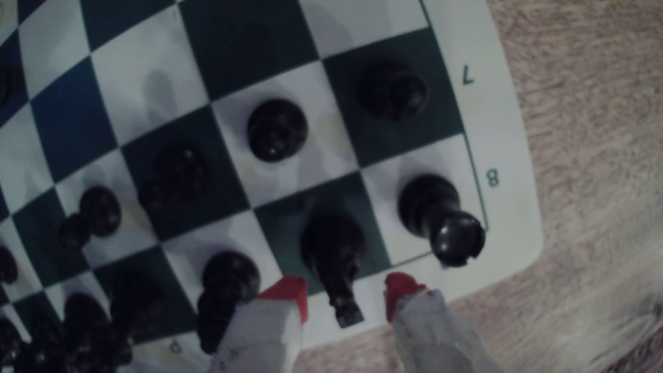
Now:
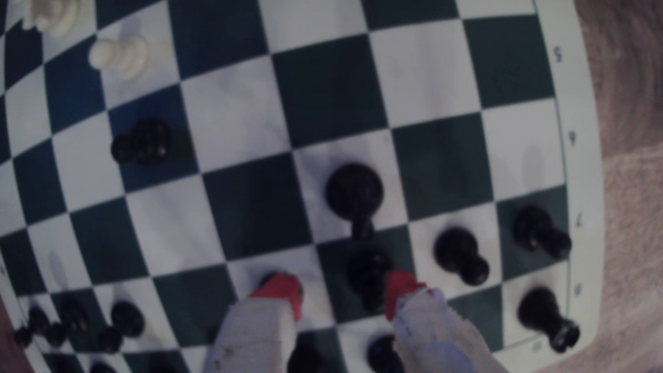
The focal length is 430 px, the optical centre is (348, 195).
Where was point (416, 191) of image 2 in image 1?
[217, 63]
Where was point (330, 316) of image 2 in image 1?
[154, 231]
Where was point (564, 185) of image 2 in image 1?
[430, 31]
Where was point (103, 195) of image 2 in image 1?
out of view
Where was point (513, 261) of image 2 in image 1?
[371, 138]
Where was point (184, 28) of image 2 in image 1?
out of view
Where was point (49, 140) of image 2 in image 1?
out of view
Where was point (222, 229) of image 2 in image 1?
[50, 150]
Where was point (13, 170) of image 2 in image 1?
out of view
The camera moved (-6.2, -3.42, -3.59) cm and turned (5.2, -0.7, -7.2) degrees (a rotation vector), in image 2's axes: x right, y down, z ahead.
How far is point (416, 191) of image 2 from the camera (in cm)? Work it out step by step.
Match in image 1: (217, 63)
Lens distortion: too large to triangulate
Depth ≈ 16.5 cm
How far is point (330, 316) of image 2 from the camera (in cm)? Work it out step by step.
Match in image 1: (154, 231)
Lens distortion: too large to triangulate
Depth ≈ 17.4 cm
